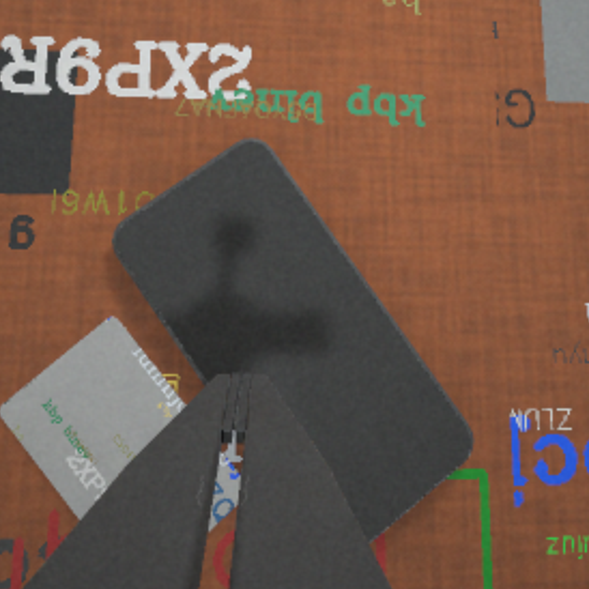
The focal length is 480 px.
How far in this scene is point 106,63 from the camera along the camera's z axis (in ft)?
0.580

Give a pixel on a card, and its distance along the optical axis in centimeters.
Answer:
(99, 418), 19.7 centimeters

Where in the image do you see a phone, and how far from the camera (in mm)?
[295, 325], 194 mm

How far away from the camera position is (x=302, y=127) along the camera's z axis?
19.1 cm

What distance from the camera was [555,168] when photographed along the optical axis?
207 millimetres

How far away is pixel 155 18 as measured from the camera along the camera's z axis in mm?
176

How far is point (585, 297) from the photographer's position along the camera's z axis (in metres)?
0.216

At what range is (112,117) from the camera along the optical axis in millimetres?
181
